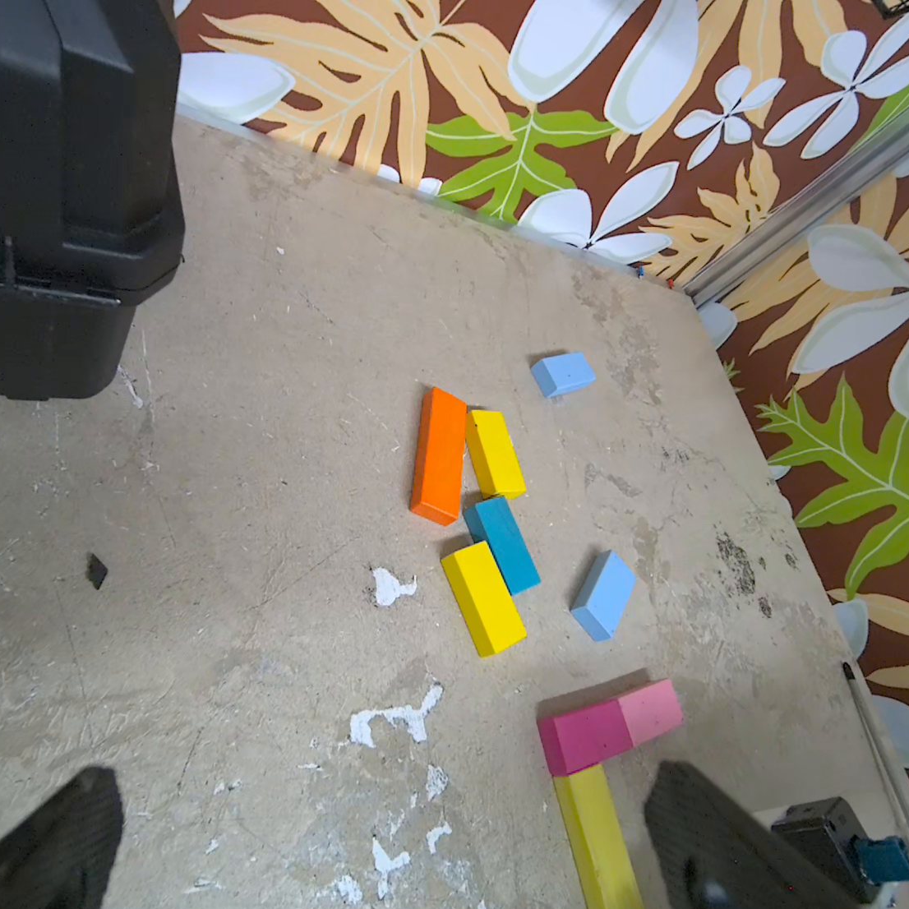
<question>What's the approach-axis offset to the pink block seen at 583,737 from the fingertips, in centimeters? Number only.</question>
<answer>16.8</answer>
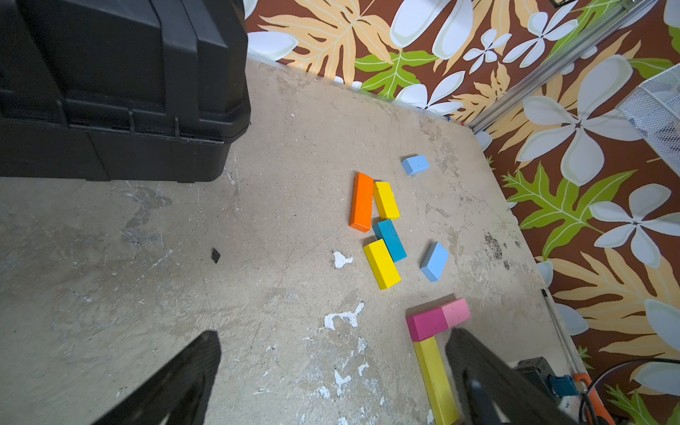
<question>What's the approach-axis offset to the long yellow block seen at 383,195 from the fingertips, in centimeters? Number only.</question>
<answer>29.3</answer>
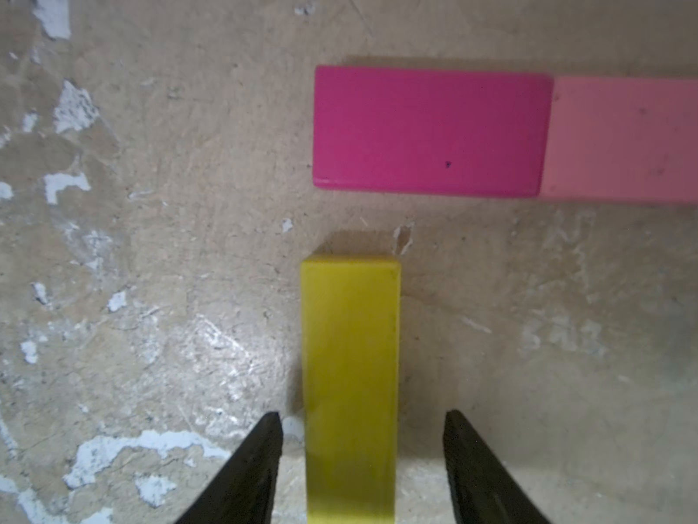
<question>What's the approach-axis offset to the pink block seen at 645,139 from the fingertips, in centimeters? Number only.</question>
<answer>1.8</answer>
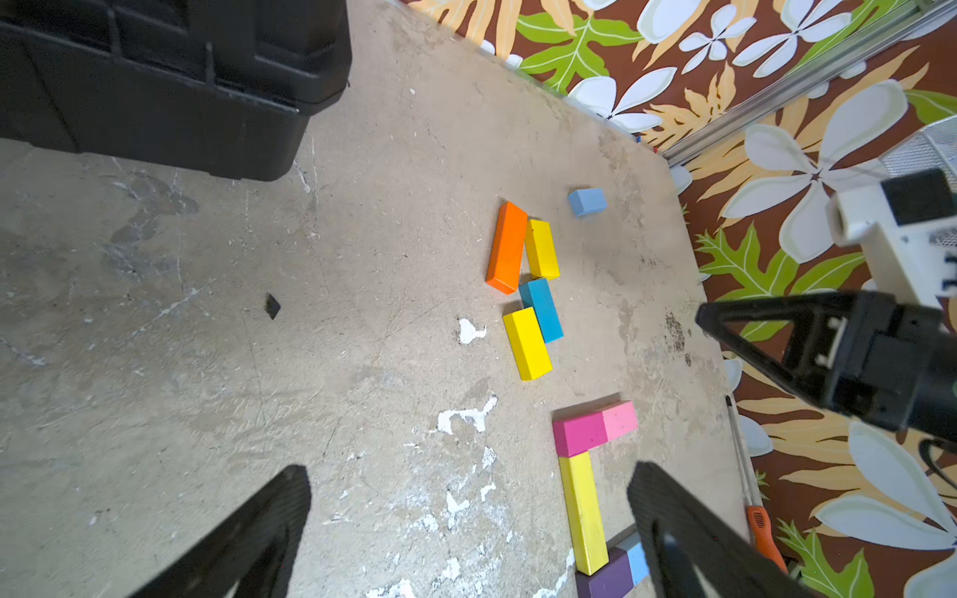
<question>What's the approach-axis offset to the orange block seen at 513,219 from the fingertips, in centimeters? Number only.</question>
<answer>27.9</answer>
